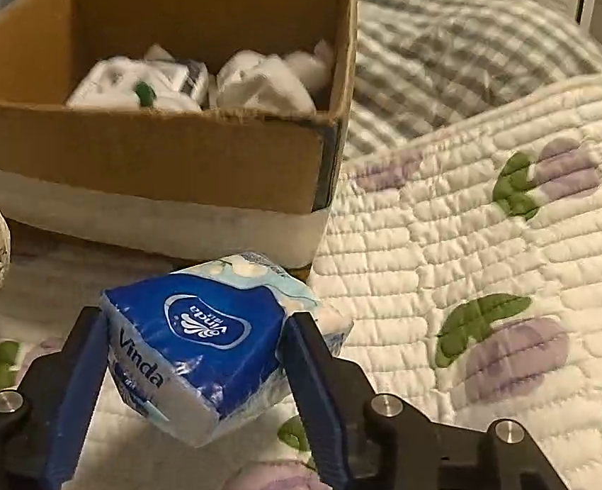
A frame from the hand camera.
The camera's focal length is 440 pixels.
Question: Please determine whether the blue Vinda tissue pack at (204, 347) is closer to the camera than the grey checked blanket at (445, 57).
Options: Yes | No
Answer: Yes

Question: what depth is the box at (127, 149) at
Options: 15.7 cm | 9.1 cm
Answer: 15.7 cm

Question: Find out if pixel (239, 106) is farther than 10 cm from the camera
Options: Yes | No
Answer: Yes

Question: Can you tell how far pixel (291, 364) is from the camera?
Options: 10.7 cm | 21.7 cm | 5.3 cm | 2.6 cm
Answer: 10.7 cm

